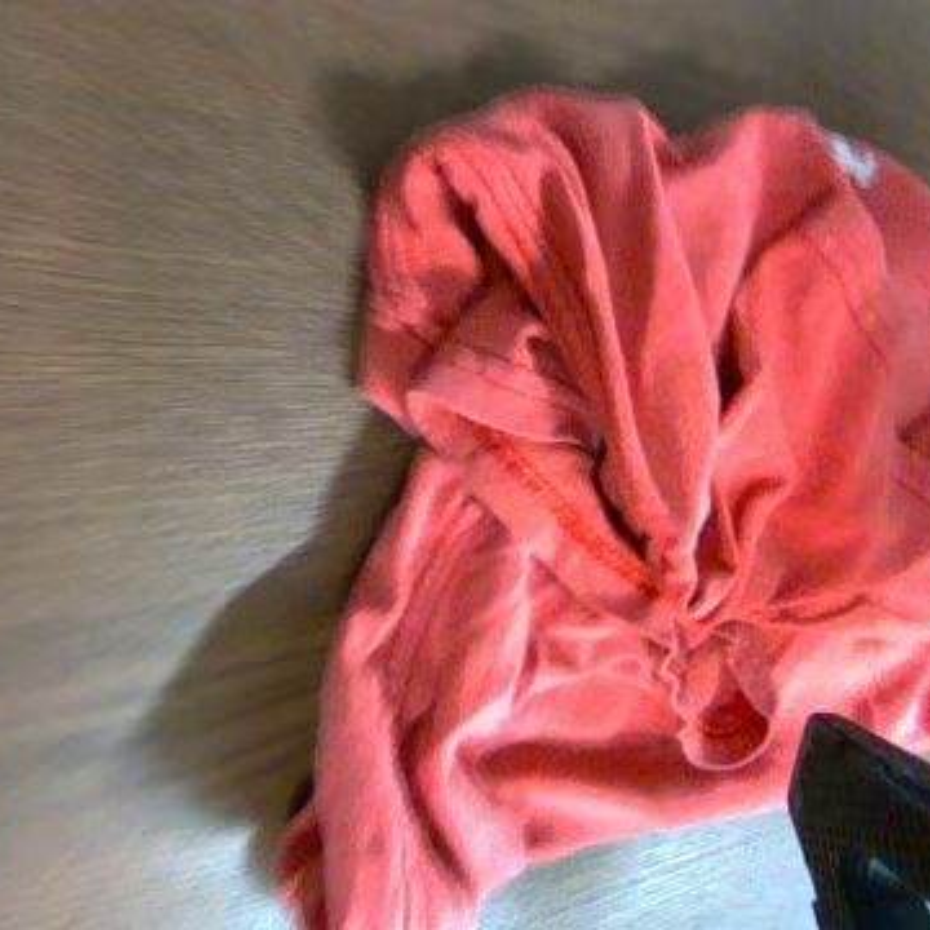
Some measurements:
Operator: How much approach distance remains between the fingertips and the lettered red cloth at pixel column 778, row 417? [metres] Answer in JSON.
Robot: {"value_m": 0.135}
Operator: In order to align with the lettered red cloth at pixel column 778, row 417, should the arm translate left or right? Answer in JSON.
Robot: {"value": "right"}
